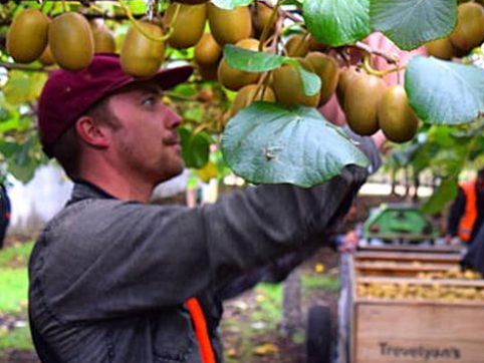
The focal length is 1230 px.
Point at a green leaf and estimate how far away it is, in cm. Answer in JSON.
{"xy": [286, 145], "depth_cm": 139.7}
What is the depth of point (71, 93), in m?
1.796
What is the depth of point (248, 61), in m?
1.423
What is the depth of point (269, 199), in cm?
161.9
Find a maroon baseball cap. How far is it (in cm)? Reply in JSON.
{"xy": [87, 93], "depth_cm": 179.1}
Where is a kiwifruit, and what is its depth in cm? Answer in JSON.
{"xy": [364, 103], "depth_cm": 151.1}
